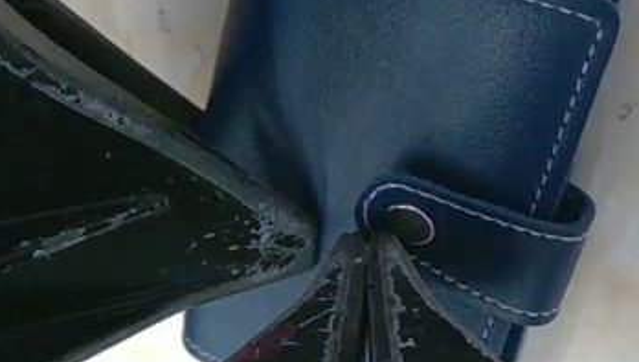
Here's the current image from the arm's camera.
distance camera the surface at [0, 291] Roughly 128 millimeters.
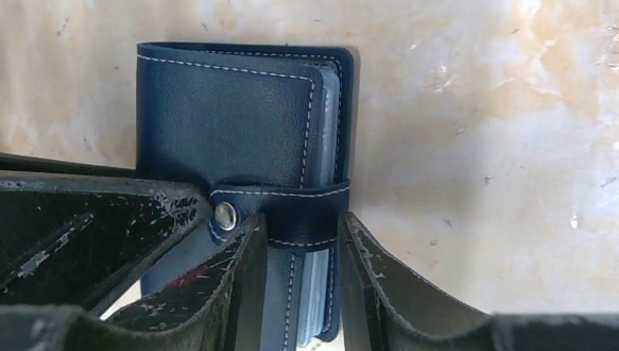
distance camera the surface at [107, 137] Roughly 200 millimeters.
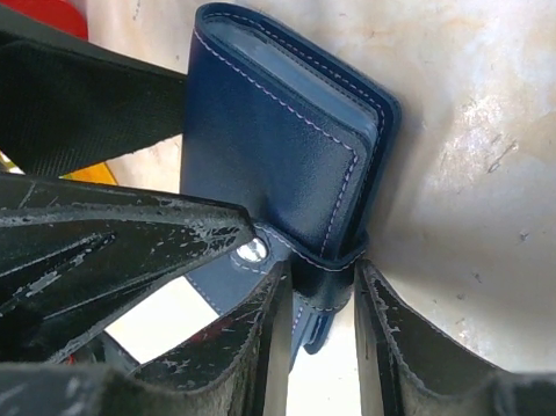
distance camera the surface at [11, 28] Roughly 151 millimeters.
